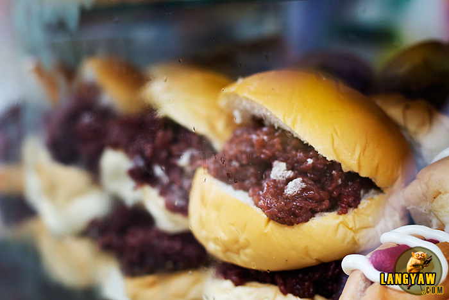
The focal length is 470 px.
Could you figure out which of the top bun half located at (326, 121) and the sandwich located at (78, 144) is farther away? -> The sandwich.
Find the distance between the point at (260, 234) and the camera. -> Approximately 162 millimeters.
Next, the distance between the sandwich located at (78, 144) and the top bun half located at (326, 121). -> Approximately 143 millimeters.
Seen from the camera, which is farther off, the point at (202, 205) or the point at (381, 41)? -> The point at (381, 41).
does the point at (185, 24) sit further than 360 millimeters away from the lens -> No.
